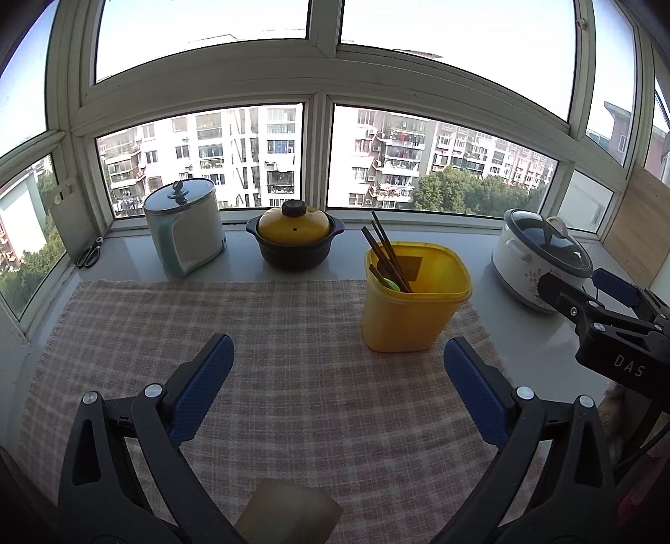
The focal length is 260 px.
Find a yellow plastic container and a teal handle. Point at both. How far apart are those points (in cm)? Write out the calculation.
Yellow plastic container: at (398, 322), depth ≈ 32.2 cm
Teal handle: at (163, 221), depth ≈ 39.0 cm
Difference in the image plane ≈ 42.3 cm
Depth difference = 39.0 - 32.2 = 6.8 cm
Straight-line distance = √(difference in the image plane² + depth difference²) = √(42.3² + 6.8²) = 42.8 cm
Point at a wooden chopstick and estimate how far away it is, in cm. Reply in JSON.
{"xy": [387, 244], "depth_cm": 36.6}
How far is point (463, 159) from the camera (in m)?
0.637
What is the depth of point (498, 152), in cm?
62.2
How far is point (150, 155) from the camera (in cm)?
51.9
